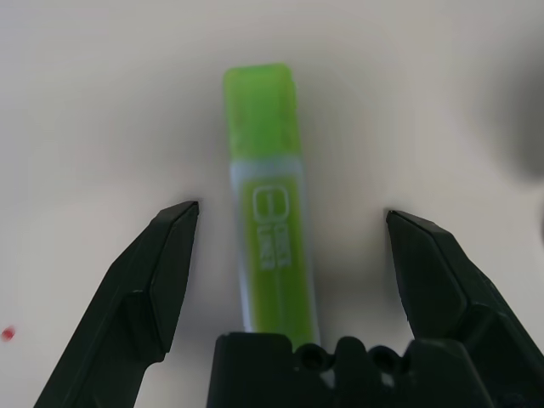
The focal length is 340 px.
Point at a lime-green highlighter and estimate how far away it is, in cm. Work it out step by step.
Location: (267, 178)
Edge pixels: (237, 210), (305, 204)
Apparent size = sqrt((305 - 237)^2 + (210 - 204)^2) = 68 px
Real size: about 2.3 cm
Distance = focal length * real size / apparent size = 340 * 2.3 / 68 = 11.5 cm
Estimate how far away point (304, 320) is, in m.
0.106
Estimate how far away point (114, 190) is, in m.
0.122
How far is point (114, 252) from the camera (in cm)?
12.0
